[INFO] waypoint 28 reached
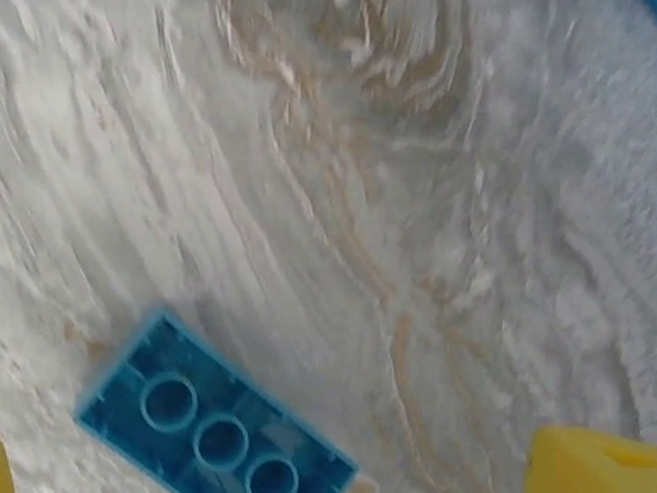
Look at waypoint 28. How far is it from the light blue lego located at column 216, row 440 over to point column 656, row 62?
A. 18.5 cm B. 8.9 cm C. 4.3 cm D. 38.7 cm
A
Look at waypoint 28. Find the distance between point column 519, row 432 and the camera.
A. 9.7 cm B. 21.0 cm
B
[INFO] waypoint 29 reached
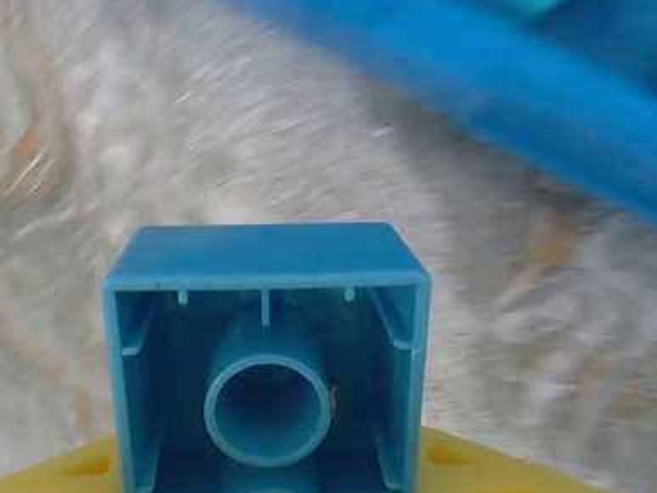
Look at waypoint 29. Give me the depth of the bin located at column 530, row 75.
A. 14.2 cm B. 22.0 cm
A
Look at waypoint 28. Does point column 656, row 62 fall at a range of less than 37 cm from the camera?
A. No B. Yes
B
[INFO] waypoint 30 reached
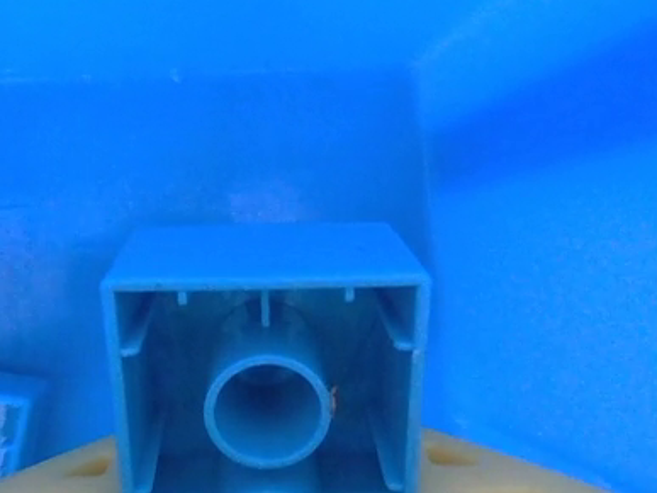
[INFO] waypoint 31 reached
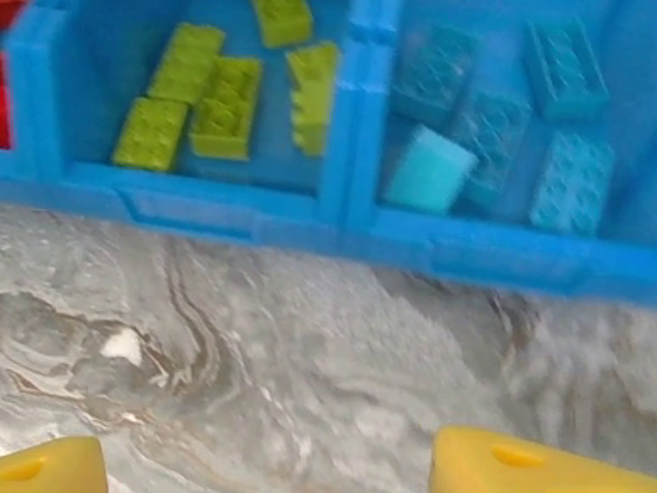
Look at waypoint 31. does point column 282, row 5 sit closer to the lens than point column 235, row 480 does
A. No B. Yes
A
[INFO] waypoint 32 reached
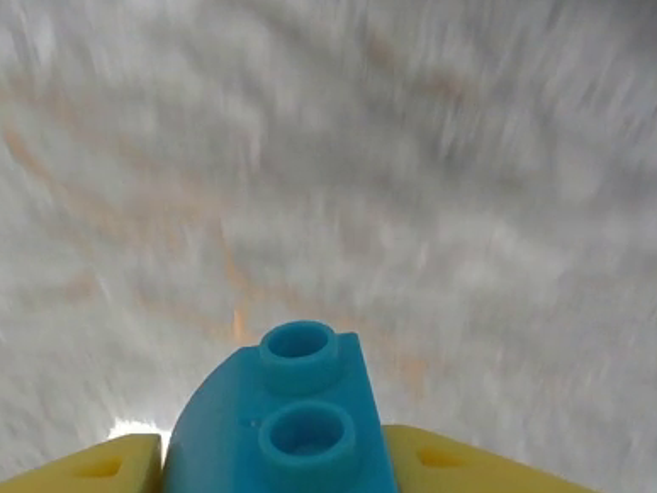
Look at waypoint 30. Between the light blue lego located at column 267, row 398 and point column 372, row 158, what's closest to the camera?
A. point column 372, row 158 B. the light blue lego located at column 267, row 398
B
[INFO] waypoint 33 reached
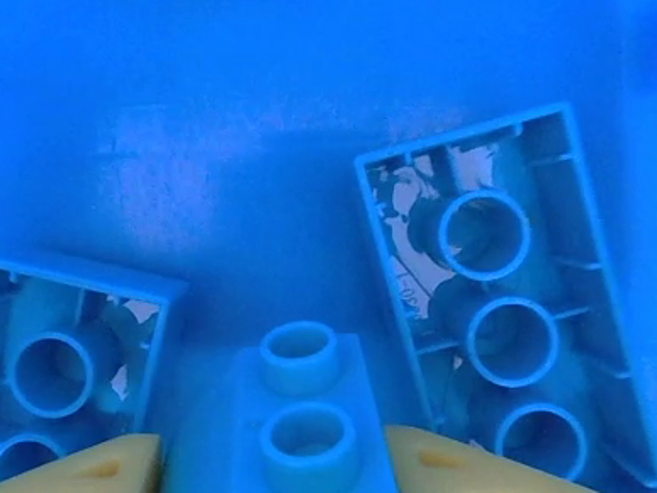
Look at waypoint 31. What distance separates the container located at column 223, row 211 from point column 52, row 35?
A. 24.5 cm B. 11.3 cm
B
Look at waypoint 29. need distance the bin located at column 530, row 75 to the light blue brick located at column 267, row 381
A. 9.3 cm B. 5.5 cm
A
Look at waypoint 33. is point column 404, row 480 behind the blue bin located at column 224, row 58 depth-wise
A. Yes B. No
B
